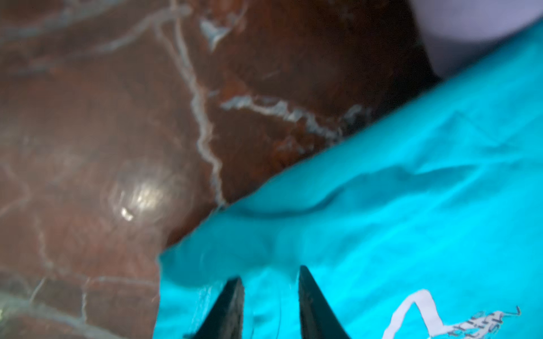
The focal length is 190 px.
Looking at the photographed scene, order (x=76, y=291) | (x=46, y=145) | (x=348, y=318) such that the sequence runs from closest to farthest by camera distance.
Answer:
(x=46, y=145) → (x=76, y=291) → (x=348, y=318)

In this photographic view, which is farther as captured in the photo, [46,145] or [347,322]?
[347,322]

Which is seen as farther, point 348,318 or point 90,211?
point 348,318

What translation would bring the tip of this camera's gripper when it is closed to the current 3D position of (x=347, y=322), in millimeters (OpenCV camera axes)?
(51, 44, 31)

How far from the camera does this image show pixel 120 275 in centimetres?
8.0

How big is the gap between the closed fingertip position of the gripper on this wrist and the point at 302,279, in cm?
2.0

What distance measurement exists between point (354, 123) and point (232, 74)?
0.161ft

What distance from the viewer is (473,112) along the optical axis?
0.069m

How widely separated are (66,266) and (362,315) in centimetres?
15.9

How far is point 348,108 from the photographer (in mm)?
73

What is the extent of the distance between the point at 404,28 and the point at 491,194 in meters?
0.080

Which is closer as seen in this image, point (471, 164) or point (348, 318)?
point (471, 164)

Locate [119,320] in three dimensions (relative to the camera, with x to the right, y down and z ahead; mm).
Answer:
(-72, 67, 90)

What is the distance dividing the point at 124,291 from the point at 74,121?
7.0cm

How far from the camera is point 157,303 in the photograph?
90 millimetres

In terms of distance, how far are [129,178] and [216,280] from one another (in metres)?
0.057

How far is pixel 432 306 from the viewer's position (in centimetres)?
13.9

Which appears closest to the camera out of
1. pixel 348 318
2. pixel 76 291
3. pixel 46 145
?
pixel 46 145

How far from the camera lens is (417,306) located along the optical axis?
136mm

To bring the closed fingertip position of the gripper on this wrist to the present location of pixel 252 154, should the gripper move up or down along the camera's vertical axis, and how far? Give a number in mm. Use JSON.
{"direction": "up", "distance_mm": 56}

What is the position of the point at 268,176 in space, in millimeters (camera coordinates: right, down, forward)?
(-1, 3, 77)

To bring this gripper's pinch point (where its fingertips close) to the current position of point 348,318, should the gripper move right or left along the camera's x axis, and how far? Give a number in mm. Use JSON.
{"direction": "right", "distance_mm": 52}

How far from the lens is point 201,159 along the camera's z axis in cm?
6.9

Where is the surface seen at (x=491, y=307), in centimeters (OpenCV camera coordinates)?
(17.4, 10.2, 14.9)

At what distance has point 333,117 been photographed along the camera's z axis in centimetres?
7.3

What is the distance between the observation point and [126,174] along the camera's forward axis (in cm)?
6.6

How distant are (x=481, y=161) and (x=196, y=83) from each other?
11.1 cm
